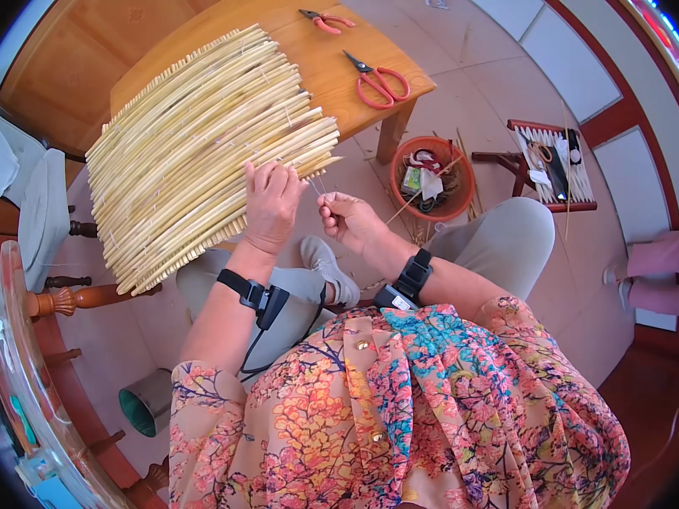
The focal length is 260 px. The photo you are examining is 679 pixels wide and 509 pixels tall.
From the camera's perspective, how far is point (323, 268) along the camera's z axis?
2.419 ft

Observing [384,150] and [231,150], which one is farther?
[384,150]

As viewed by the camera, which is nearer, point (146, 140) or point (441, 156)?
point (146, 140)

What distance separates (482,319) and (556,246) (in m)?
0.830

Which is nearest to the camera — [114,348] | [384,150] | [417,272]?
[417,272]

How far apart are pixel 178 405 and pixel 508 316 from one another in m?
0.406

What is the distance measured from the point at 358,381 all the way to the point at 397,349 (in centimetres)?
4.5

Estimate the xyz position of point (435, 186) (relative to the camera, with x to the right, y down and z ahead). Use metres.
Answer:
(0.297, -0.210, 0.749)

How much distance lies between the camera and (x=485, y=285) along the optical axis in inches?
12.05

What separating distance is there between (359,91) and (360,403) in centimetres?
43.7

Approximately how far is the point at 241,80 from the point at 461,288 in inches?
19.56

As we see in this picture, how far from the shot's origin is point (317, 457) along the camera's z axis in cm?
16.0

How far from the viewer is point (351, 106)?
37.9 centimetres

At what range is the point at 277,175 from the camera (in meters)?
0.324

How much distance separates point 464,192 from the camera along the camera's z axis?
0.750m

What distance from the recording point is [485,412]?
0.143 meters

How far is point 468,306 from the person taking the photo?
1.006 feet

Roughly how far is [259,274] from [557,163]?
81.7 centimetres

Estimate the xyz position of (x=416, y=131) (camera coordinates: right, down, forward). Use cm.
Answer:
(27.9, -44.5, 84.4)

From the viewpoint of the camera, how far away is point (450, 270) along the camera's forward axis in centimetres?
33.2

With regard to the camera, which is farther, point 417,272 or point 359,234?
point 359,234

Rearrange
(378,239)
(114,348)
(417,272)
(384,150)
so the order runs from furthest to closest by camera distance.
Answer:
(114,348), (384,150), (378,239), (417,272)

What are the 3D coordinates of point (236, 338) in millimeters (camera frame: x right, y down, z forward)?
(-134, 110, 310)
